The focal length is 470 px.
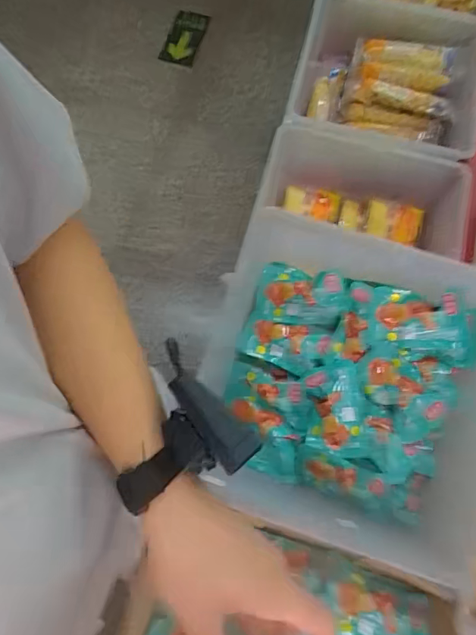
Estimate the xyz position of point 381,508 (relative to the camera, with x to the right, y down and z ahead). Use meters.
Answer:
(0.155, 0.206, 0.516)

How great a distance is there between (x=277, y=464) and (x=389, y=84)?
2.071ft

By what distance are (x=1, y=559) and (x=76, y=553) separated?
7.6 cm

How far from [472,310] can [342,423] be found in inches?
7.44

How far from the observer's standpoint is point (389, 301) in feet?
1.75

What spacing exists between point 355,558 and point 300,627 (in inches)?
8.16

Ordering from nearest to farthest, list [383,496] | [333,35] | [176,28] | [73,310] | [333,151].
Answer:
[73,310], [383,496], [333,151], [333,35], [176,28]

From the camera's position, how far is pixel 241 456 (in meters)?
0.30

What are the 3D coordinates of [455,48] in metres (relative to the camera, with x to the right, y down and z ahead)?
(0.374, -0.463, 0.794)

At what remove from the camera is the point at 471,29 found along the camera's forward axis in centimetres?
77.1

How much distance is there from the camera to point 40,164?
30.7 cm

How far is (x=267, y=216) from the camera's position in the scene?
0.50m

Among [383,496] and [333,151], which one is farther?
[333,151]

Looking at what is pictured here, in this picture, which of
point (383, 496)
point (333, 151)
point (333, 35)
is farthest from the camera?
point (333, 35)

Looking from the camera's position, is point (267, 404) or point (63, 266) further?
point (267, 404)

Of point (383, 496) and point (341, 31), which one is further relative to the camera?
point (341, 31)

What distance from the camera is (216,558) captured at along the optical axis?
0.970 feet

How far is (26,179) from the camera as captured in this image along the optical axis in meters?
0.30

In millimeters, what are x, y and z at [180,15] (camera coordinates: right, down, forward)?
(-241, -1275, 1954)

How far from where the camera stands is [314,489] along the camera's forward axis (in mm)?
551

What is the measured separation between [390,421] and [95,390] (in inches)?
13.71

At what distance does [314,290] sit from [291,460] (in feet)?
0.65

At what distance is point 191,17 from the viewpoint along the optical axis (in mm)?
1934
